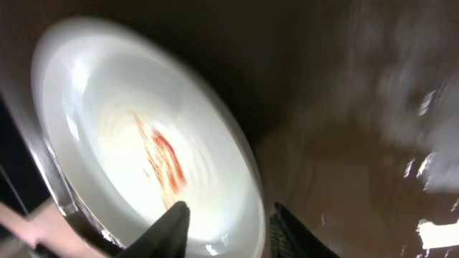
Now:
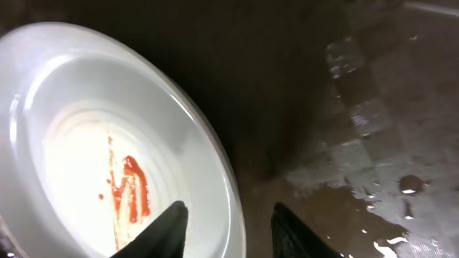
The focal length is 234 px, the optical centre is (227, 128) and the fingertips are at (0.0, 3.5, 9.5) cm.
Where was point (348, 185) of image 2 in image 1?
[352, 115]
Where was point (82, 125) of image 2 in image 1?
[119, 120]
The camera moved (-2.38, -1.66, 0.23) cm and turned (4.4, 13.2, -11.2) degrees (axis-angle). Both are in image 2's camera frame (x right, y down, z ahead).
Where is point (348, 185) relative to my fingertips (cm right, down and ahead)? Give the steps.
Match in image 1: (352, 115)
Lens distortion: small
Without the rotation = (352, 115) rotated by (-4.4, -13.2, 11.2) degrees = (288, 151)
Shift in x = 288 − 348 = -60 px
Pixels from centre = 288 − 227 = 61 px
Depth = (focal length × move right − pixels from centre × move ahead) ÷ shift = (234 × (-2.38) − 61 × 0.23) ÷ (-60) = (-556.92 − 14.03) ÷ (-60) = -570.95 ÷ (-60) = 9.5 cm
Right of the camera = (x − centre x) × depth ÷ focal length = (348 − 227) × 9.5 ÷ 234 = 4.9 cm
Down from the camera = (y − centre y) × depth ÷ focal length = (185 − 128) × 9.5 ÷ 234 = 2.3 cm
From the fingertips = (right, down, depth) − fingertips = (4.9, 2.3, 9.5) − (0.0, 3.5, 9.5) = (4.9, -1.2, 0.0) cm
Between the fingers? maybe
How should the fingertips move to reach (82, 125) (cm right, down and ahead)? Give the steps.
Match in image 1: (119, 120)
Lens distortion: small
Without the rotation = (119, 120) rotated by (-4.4, -13.2, 11.2) degrees = (48, 108)
Shift in x = 48 − 82 = -34 px
Pixels from centre = 48 − 227 = -179 px
Depth = (focal length × move right − pixels from centre × move ahead) ÷ shift = (234 × (-2.38) − (-179) × 0.23) ÷ (-34) = (-556.92 − (-41.17)) ÷ (-34) = -515.75 ÷ (-34) = 15.2 cm
Right of the camera ≈ -9.6 cm
Down from the camera ≈ -0.2 cm
From the fingertips = (right, down, depth) − fingertips = (-9.6, -0.2, 15.2) − (0.0, 3.5, 9.5) = (-9.6, -3.7, 5.7) cm
Between the fingers? no
